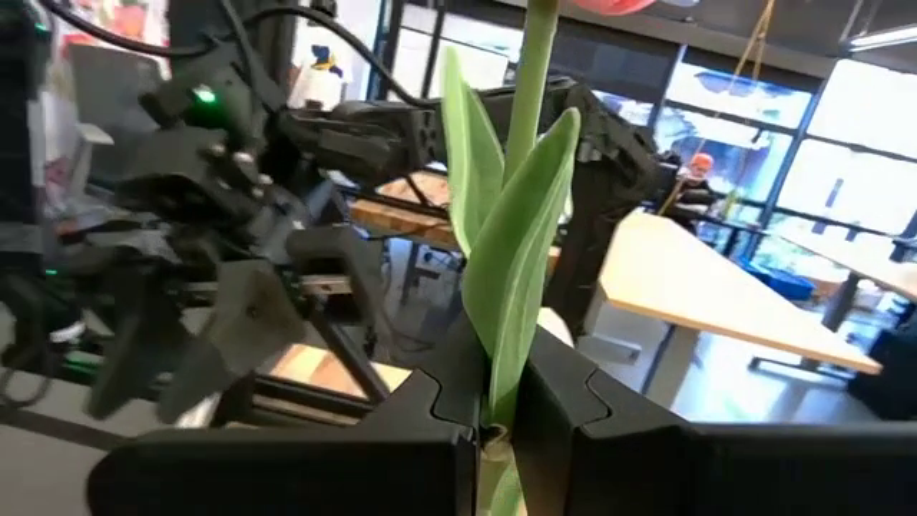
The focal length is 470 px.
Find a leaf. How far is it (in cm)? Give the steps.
Location: (507, 264)
Edge pixels: (474, 253), (545, 270)
Size in the image = √((545 - 474)² + (270 - 253)²) = 73 px
Real size ≈ 1.3 cm
Depth = focal length × real size / size in the image = 470 × 1.3 / 73 = 8.4 cm
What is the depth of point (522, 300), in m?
0.081
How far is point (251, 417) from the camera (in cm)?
54.4
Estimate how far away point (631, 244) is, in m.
2.021
